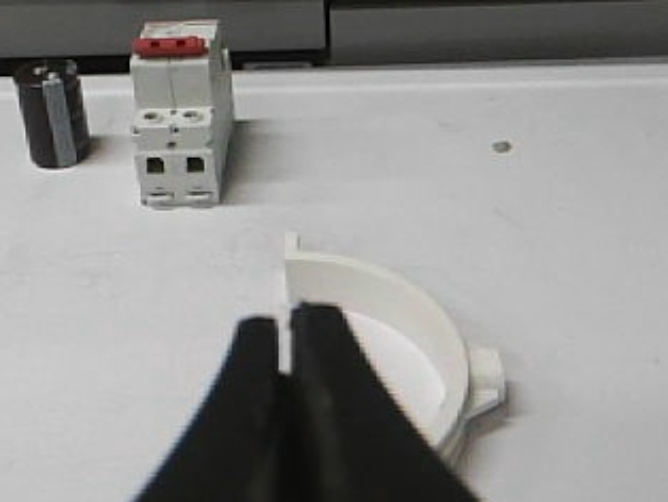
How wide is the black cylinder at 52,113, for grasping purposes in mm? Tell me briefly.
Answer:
Just about 30 mm.
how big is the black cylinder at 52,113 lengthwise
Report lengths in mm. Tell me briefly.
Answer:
About 53 mm, I think.
